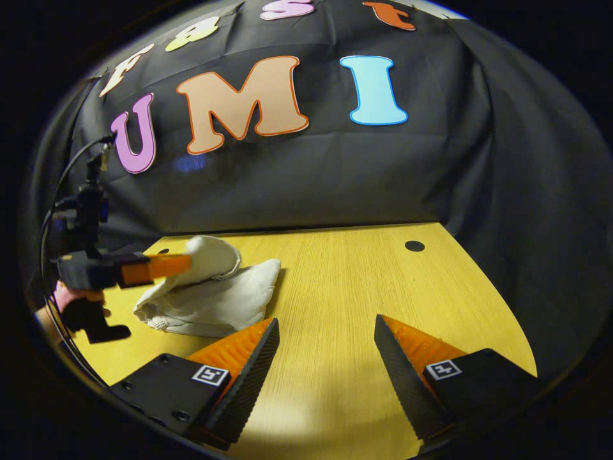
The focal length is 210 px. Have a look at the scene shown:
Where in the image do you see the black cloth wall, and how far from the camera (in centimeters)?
(322, 179), 57.5 centimeters

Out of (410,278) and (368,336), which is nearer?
(368,336)

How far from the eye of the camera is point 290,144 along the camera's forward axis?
0.528 m

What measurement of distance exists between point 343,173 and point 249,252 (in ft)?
1.262

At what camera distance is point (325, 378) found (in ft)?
0.741

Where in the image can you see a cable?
[81,151]

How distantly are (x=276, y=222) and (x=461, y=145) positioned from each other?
0.673 meters

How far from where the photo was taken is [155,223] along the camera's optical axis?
737mm

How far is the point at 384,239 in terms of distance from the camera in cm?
56.3

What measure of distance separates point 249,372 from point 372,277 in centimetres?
39.5

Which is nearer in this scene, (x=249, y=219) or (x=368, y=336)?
(x=368, y=336)

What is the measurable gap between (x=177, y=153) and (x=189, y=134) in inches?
3.62

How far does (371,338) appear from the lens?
280 mm

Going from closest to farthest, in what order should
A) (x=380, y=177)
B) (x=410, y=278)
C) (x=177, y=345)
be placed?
(x=177, y=345)
(x=410, y=278)
(x=380, y=177)

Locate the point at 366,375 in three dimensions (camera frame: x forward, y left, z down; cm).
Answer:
(21.7, -8.2, 24.3)

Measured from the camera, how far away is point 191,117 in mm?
464

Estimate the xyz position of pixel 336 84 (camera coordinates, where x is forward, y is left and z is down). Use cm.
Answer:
(41.6, -6.8, -44.8)

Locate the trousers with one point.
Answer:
(213,297)

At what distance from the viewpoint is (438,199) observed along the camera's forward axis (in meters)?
0.555

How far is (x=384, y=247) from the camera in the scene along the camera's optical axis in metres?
0.528
